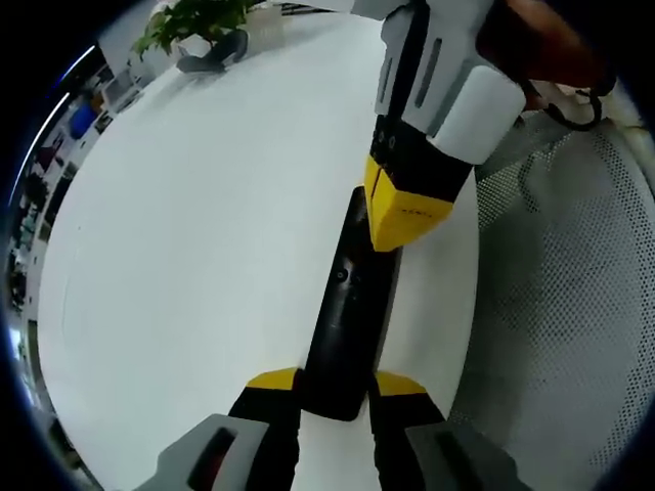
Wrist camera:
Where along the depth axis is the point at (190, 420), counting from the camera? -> 111 mm
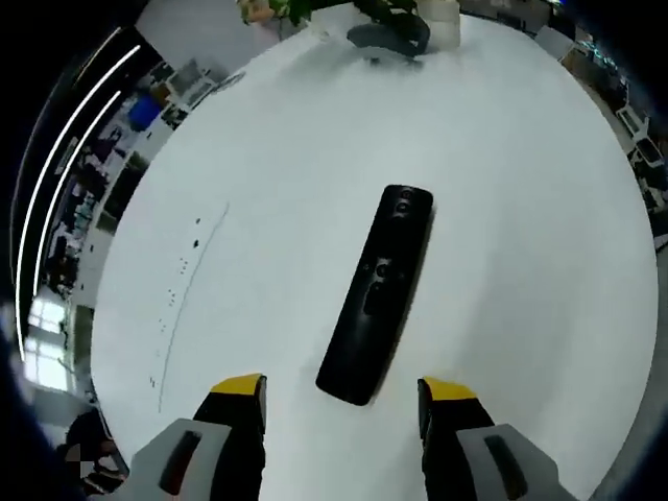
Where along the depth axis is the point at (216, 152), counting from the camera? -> 271 mm
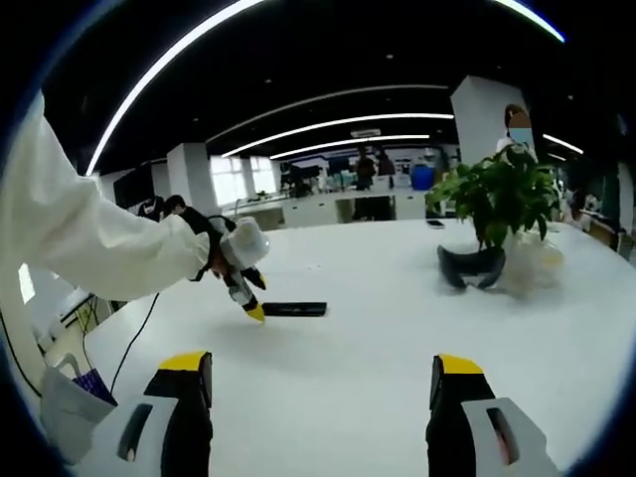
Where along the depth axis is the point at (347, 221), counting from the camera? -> 2740 mm
